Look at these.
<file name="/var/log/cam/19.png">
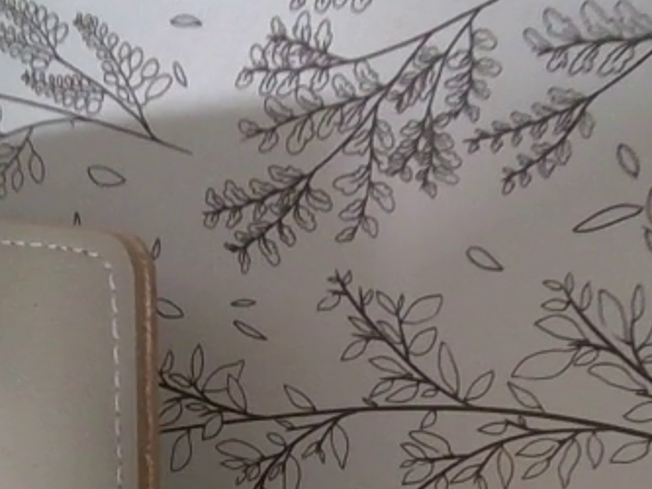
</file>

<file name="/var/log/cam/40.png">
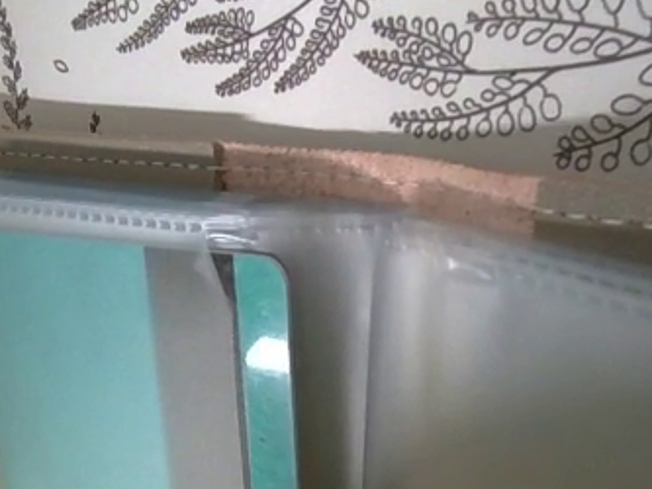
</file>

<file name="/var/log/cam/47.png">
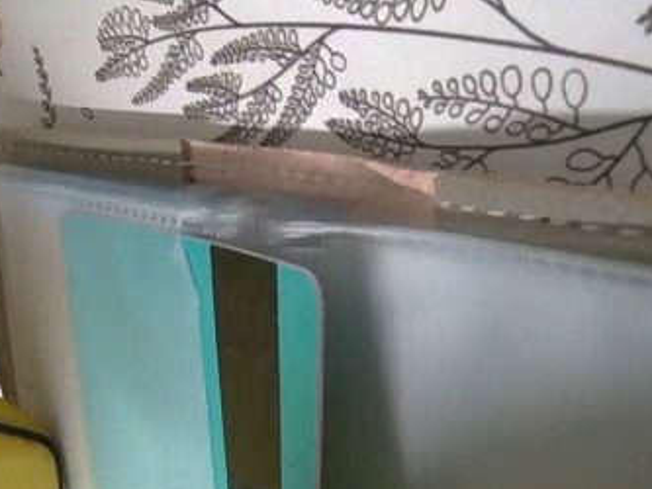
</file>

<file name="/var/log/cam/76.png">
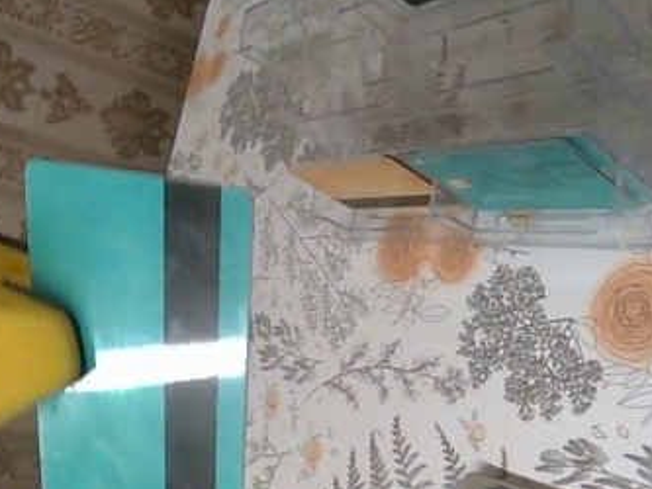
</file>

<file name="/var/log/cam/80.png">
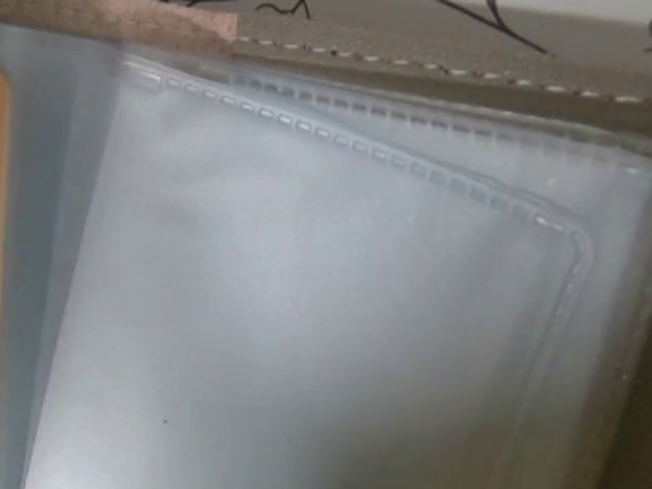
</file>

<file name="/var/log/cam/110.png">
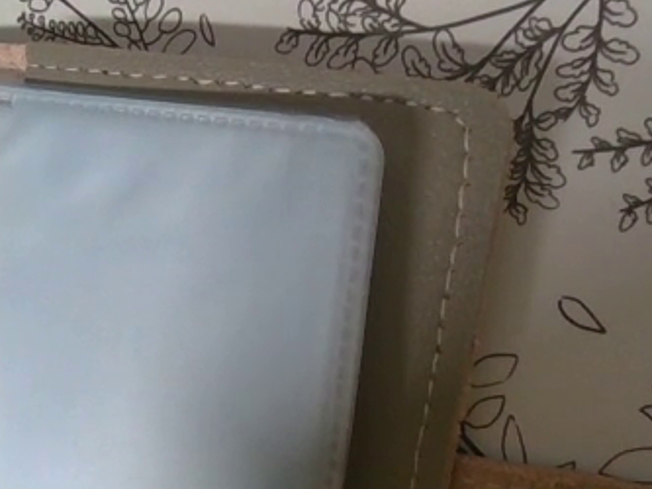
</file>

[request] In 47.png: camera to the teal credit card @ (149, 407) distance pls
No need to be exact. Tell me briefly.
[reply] Depth: 4 inches.
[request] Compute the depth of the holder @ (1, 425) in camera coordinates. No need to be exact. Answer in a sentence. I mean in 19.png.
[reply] It's 5 inches away.
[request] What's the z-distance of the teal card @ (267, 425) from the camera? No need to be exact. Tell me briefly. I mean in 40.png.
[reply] Depth: 3 inches.
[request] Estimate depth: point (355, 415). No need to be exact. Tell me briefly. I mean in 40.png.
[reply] 3 inches, roughly.
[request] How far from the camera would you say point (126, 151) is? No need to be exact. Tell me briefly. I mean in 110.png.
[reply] Approximately 3 inches.
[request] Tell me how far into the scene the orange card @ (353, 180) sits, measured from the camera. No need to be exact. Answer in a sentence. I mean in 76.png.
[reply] That's 16 inches.
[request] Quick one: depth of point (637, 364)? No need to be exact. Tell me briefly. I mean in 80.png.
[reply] Depth: 3 inches.
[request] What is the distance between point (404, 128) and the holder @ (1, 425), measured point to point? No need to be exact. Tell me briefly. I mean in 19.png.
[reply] Roughly 3 inches in a straight line.
